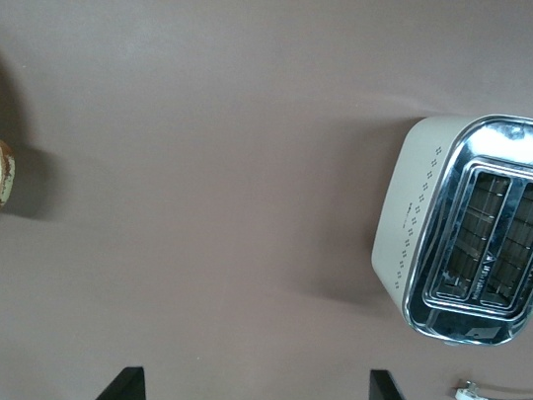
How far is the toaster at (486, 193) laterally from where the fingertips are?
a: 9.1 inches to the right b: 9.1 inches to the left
a: 9.1 inches to the right
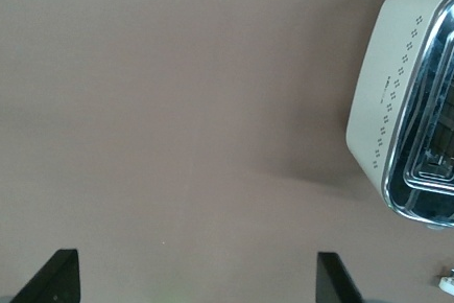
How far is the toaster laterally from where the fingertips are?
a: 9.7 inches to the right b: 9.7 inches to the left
a: 9.7 inches to the right
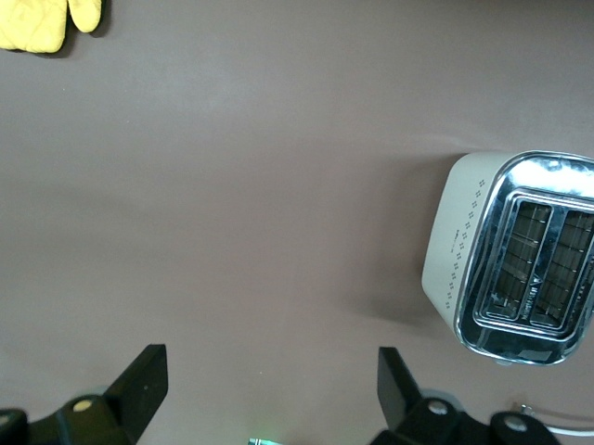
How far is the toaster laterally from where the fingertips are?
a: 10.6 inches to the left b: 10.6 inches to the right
b: 10.6 inches to the right
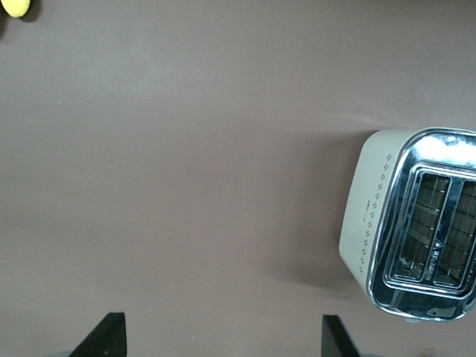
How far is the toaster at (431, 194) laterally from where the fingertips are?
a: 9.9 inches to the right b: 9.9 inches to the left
a: 9.9 inches to the right
